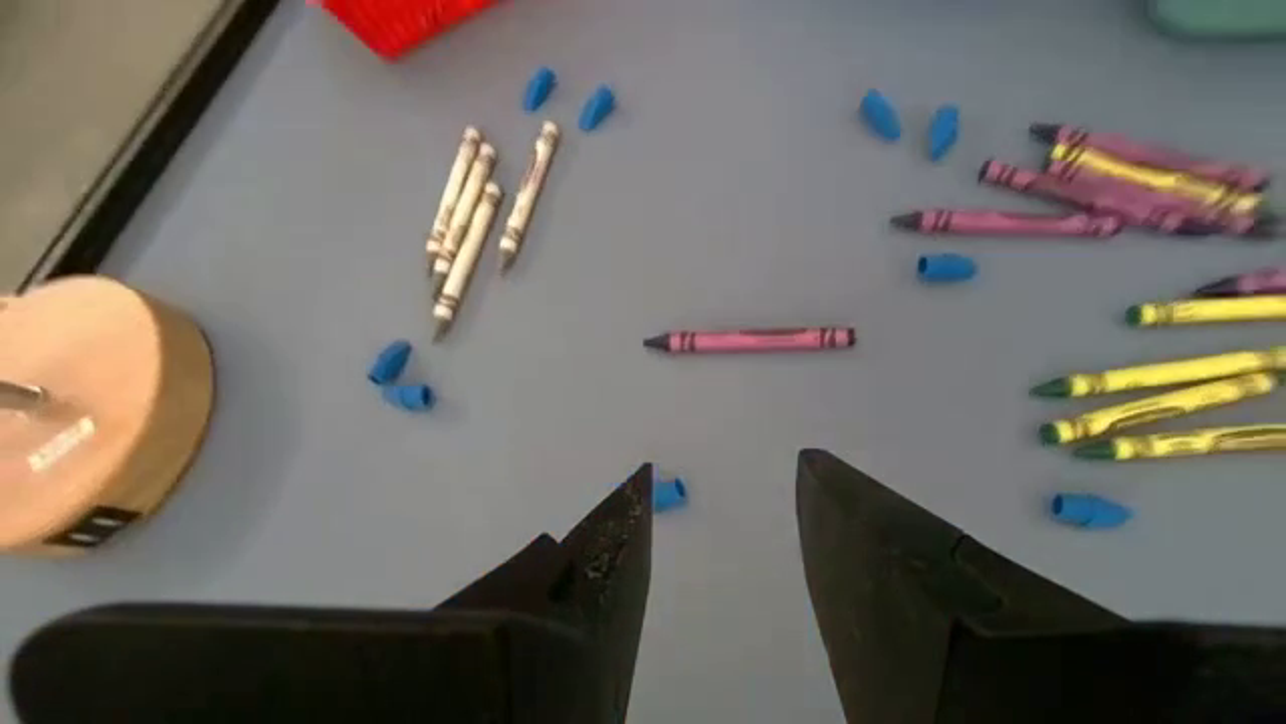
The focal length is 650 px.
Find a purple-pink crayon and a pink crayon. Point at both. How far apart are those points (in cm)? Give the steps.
Purple-pink crayon: pixel (939, 220), depth ≈ 28.6 cm
Pink crayon: pixel (810, 338), depth ≈ 27.9 cm
Difference across the image ≈ 7.9 cm
Depth difference = 28.6 − 27.9 = 0.7 cm
Straight-line distance = √(difference across the image² + depth difference²) = √(7.9² + 0.7²) = 7.9 cm
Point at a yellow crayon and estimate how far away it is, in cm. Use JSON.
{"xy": [1248, 308], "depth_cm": 24.9}
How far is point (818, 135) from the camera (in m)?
0.32
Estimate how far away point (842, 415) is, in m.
0.27
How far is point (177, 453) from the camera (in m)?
0.32
